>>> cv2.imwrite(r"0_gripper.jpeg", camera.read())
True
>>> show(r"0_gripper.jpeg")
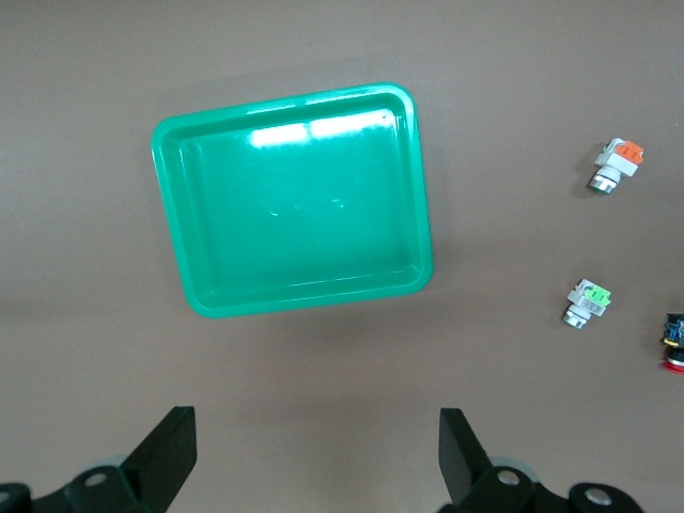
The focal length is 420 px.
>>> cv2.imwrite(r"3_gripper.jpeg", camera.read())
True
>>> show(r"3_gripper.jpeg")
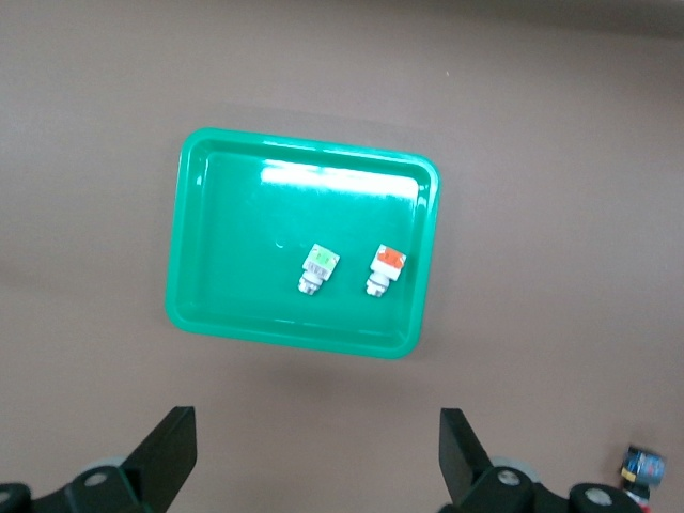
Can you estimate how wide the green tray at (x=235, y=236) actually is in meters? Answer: Best guess: 0.332m.
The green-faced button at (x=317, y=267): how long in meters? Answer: Probably 0.062m.
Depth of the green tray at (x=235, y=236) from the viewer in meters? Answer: It's roughly 0.556m from the lens.
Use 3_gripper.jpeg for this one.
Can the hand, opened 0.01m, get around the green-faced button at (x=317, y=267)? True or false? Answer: false
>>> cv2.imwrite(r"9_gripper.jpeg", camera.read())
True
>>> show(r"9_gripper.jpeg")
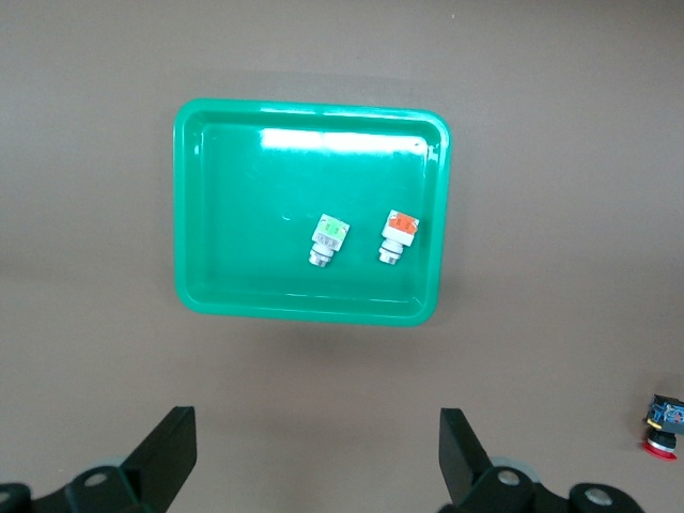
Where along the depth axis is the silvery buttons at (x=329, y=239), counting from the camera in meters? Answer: Depth: 0.508m.
